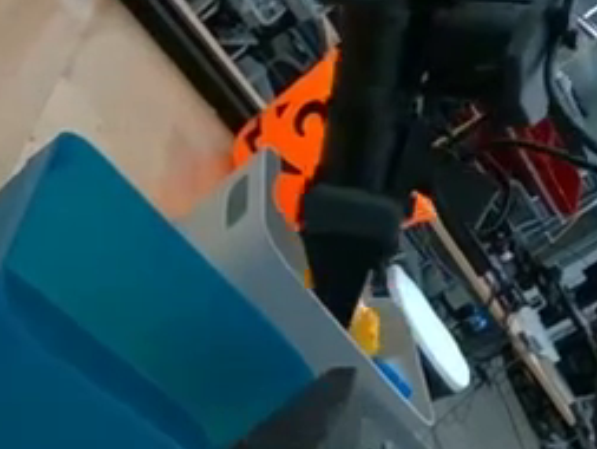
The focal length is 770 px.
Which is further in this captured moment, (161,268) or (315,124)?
(315,124)

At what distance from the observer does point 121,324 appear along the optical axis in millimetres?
375

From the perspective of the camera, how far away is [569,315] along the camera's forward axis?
428.2 cm

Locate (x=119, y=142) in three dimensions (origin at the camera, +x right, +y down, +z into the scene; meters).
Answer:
(-0.113, -0.052, 0.518)

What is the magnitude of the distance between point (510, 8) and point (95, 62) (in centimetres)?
29.5

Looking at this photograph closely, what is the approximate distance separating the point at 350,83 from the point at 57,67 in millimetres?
186

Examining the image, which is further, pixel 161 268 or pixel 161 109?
pixel 161 109

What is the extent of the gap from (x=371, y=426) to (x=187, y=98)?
36.4 centimetres

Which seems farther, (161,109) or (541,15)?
(161,109)

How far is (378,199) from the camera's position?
16.65 inches

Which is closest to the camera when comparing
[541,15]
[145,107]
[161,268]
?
[161,268]

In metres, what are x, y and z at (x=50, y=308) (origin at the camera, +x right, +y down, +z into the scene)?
(-0.109, 0.038, 0.358)

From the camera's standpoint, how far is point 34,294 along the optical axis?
35.4 centimetres

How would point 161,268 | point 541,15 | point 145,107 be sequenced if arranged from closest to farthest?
point 161,268, point 541,15, point 145,107

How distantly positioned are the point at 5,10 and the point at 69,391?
316mm

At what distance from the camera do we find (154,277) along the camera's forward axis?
365mm

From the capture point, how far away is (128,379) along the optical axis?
376 millimetres

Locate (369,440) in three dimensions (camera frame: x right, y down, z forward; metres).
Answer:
(0.042, 0.125, 0.435)

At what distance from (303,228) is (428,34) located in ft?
0.431

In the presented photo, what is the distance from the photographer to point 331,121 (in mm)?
456

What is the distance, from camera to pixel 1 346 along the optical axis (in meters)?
0.235

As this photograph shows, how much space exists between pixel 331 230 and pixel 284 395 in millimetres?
92

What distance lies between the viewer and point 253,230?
1.373ft
